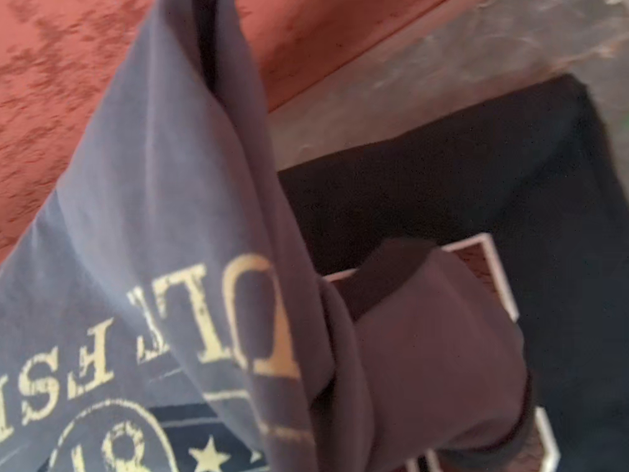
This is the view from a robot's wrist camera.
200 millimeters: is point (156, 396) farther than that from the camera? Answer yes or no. no
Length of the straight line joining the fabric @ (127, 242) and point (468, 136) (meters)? 0.185 meters
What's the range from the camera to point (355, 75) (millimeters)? 314 millimeters
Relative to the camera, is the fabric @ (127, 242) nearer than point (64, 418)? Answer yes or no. yes
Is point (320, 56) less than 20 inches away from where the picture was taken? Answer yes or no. yes
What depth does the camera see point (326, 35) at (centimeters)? 30.9 centimeters
